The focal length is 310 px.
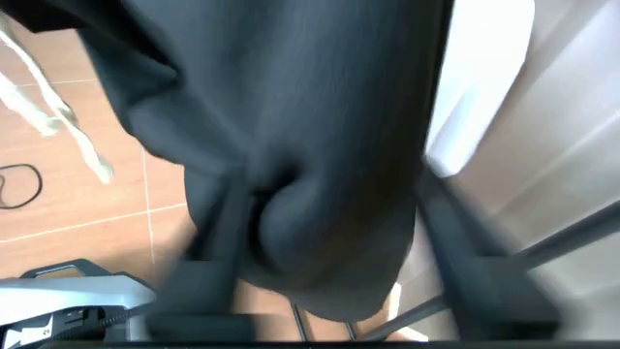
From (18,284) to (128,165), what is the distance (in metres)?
0.626

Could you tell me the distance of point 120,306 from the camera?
31.53 inches

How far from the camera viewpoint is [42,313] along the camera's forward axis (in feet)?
2.540

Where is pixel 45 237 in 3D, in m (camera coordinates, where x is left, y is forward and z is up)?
(0.917, 1.086, -0.216)

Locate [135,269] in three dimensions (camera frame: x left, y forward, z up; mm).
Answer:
(603, 1095, -326)

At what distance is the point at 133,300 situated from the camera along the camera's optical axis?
0.810m

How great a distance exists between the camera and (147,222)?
1200 millimetres

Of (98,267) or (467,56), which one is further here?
(98,267)

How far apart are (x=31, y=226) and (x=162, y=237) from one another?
444mm

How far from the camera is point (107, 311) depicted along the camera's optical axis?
790 mm

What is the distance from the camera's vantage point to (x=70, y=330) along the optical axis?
30.25 inches

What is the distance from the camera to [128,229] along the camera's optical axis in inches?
46.02

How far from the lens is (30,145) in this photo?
1274 millimetres

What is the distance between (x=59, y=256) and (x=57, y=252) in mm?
17

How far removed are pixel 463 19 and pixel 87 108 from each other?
1.590 metres

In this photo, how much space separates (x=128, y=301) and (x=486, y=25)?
0.996 meters

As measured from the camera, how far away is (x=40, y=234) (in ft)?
3.594

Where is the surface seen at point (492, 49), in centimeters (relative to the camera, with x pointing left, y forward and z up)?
(-32.1, 53.2, 21.8)

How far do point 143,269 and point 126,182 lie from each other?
388 millimetres
